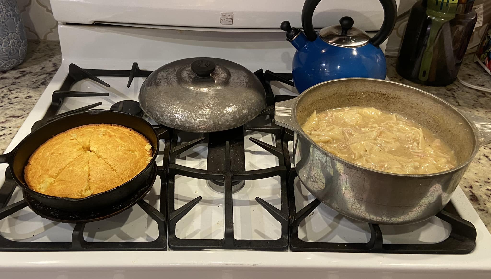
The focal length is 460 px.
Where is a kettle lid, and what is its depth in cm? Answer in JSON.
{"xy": [344, 34], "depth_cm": 103.4}
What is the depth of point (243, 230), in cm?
82.4
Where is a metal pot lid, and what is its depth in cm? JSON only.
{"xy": [202, 95], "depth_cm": 95.7}
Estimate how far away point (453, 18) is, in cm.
110.6
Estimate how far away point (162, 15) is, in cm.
110.5
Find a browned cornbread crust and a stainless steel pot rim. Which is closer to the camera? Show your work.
Browned cornbread crust: at (87, 160), depth ≈ 80.9 cm
Stainless steel pot rim: at (368, 169), depth ≈ 69.9 cm
Compare the depths: 69.9 < 80.9
Answer: stainless steel pot rim
